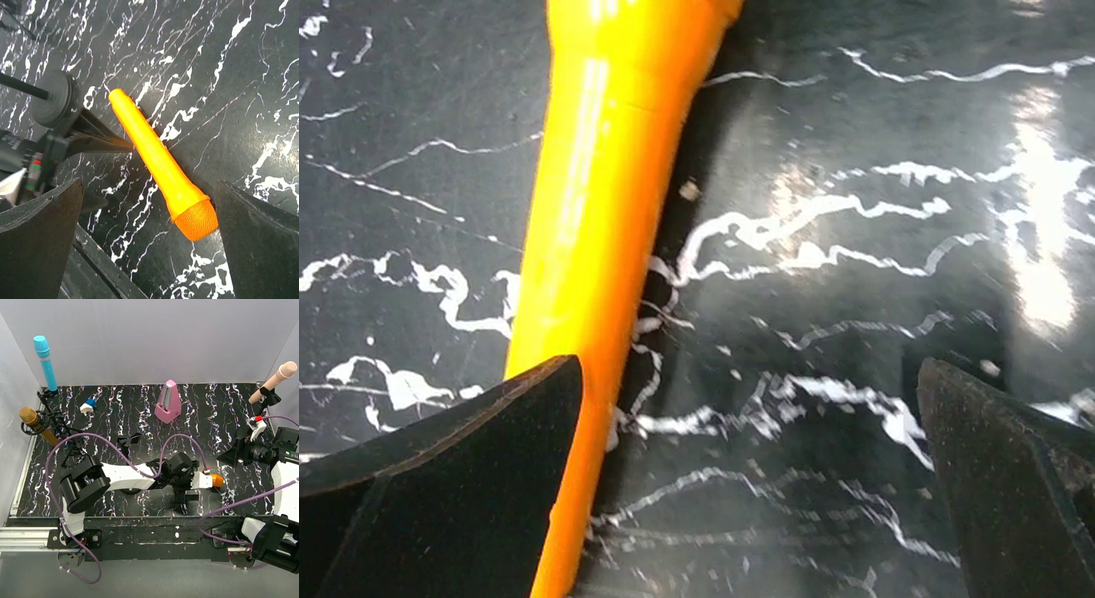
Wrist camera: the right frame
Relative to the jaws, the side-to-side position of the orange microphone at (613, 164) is 4 centimeters to the left.
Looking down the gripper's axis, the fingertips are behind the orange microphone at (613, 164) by 4 centimeters.
